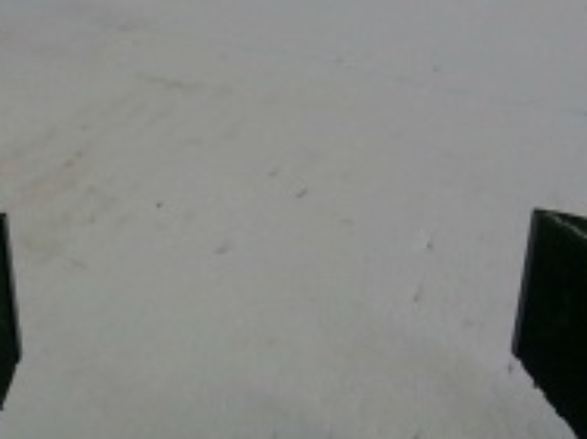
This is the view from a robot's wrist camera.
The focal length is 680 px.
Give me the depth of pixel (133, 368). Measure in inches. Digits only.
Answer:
6.3
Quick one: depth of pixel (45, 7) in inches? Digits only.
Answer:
14.2
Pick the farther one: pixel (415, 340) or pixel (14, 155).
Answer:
pixel (14, 155)
